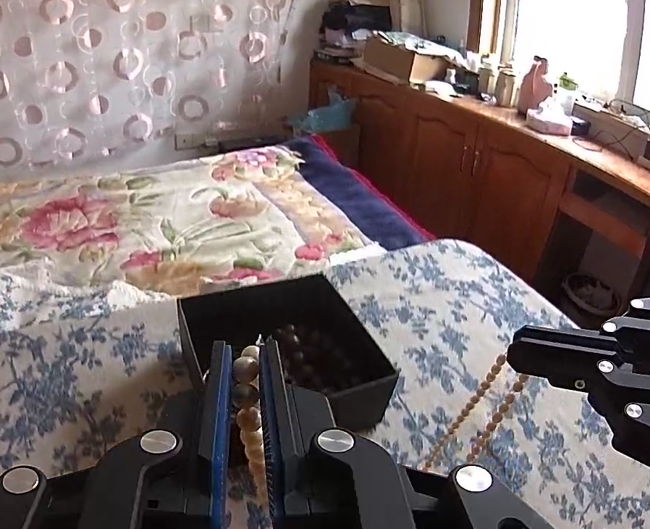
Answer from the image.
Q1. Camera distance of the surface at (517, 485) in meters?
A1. 0.29 m

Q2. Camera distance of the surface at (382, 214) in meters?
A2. 1.25 m

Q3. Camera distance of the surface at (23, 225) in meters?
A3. 1.00 m

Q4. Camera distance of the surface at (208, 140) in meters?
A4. 2.13 m

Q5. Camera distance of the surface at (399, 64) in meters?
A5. 1.76 m

